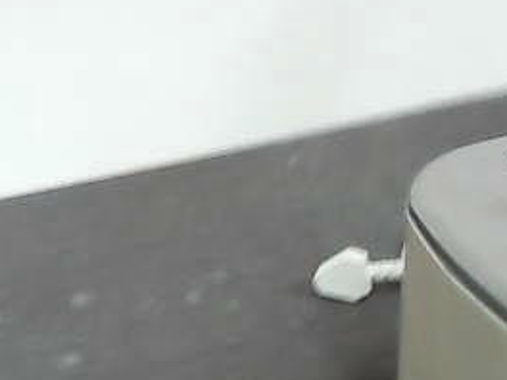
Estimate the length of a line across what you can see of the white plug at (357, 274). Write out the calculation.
True span ~ 3.6 cm
Edge pixels: (355, 303), (360, 249)
Apparent span = sqrt((360 - 355)**2 + (303 - 249)**2) = 54 px
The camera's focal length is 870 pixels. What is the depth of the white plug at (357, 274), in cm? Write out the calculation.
Depth = focal length * true span / apparent span = 870 * 3.6 / 54 = 58.0 cm
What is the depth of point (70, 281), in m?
0.65
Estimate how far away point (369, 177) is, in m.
0.72
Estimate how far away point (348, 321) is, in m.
0.56
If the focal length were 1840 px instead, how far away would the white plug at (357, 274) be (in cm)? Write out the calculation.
Depth = focal length * true span / apparent span = 1840 * 3.6 / 54 = 122.7 cm
